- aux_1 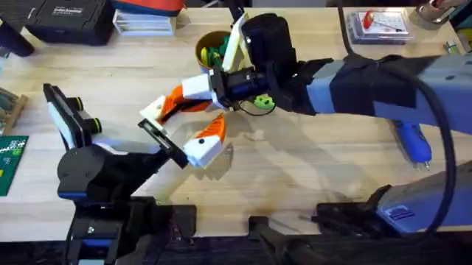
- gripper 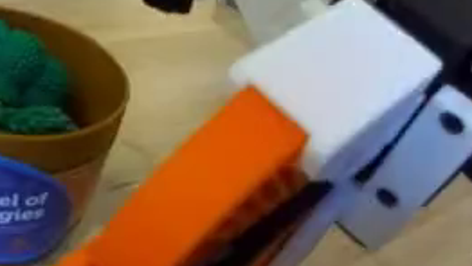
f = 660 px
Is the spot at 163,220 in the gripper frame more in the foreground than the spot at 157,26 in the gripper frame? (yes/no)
Yes.
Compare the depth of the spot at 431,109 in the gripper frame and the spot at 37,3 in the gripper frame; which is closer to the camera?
The spot at 431,109 in the gripper frame.
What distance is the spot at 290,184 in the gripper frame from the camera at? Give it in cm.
14.0 cm.
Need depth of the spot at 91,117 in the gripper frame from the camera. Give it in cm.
39.7 cm.
